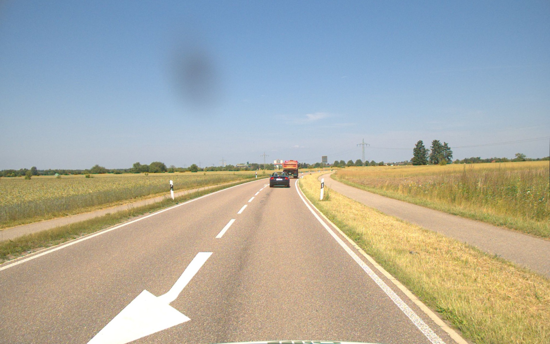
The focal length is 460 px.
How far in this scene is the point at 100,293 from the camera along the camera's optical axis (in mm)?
5706

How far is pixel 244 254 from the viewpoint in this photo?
841 cm

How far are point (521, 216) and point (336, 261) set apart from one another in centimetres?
1107

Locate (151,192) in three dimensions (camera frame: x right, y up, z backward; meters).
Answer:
(-11.41, -1.93, -41.07)

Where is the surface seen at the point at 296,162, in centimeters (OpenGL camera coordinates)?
(283, 110, -7830)

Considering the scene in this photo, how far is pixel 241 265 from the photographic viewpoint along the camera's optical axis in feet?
24.4

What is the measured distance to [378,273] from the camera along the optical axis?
6879 millimetres

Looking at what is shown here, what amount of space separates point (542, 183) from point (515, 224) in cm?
727

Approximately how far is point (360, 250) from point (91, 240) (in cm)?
575

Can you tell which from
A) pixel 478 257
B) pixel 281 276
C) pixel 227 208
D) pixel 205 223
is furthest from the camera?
pixel 227 208

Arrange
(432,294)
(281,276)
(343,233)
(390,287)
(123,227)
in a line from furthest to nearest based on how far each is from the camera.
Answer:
(123,227) > (343,233) > (281,276) > (390,287) > (432,294)

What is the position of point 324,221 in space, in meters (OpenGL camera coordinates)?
(1.36, -1.51, -14.10)

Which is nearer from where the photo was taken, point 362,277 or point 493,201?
point 362,277

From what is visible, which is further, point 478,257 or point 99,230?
point 99,230

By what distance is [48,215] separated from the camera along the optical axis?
73.8 ft

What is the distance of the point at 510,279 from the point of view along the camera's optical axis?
673 cm

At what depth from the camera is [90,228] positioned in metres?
12.0

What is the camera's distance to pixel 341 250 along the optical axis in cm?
893

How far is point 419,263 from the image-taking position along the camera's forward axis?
737 cm

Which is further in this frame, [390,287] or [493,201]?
[493,201]

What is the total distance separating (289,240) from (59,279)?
4943 mm

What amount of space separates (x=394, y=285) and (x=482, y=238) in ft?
23.1

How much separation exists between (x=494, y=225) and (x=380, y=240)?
23.5 ft
